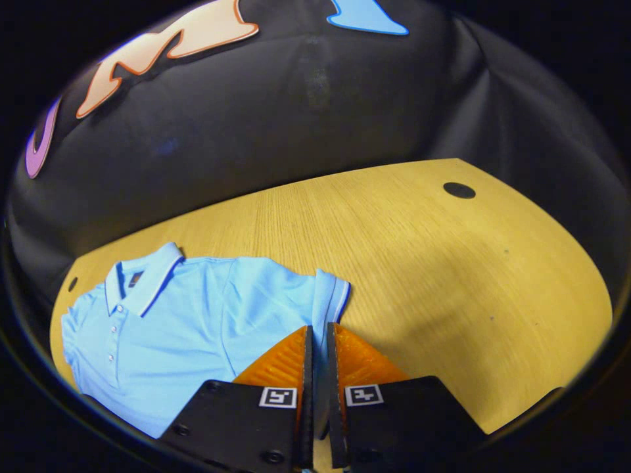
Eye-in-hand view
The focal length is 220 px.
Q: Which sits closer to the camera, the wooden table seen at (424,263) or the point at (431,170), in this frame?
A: The wooden table seen at (424,263), it seems.
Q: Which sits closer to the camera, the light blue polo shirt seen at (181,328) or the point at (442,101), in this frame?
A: The light blue polo shirt seen at (181,328), it seems.
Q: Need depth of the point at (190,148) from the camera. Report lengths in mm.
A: I'd estimate 260 millimetres.
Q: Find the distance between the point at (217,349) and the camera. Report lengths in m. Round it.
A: It's 0.14 metres away.
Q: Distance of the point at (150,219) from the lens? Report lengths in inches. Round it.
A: The depth is 13 inches.
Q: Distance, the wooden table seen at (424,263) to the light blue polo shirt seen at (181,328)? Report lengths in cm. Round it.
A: Best guess: 24 centimetres.
